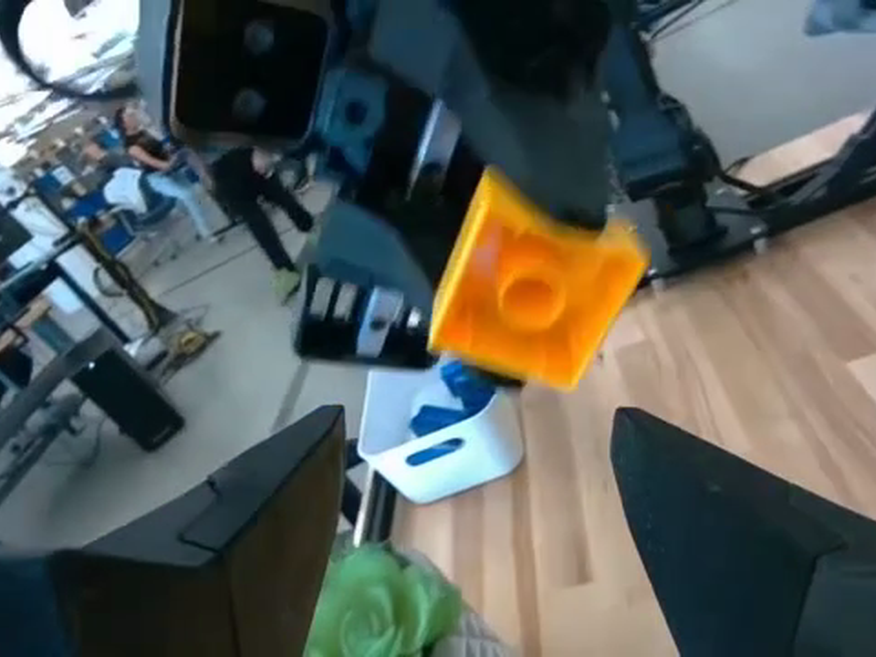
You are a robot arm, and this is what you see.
Input: Sideways distance, fingertips to the brick near (533, 281)?
Output: Right by 0.9 centimetres
Input: In this picture, how far from the camera is the brick near (533, 281)?
[A] 21.8 centimetres [B] 3.6 centimetres [C] 11.9 centimetres [D] 6.5 centimetres
Output: C
Input: What's the image-vertical offset of the brick near (533, 281) from the gripper's line in the wrist camera?
[A] down by 2.4 centimetres [B] up by 2.4 centimetres
Output: B
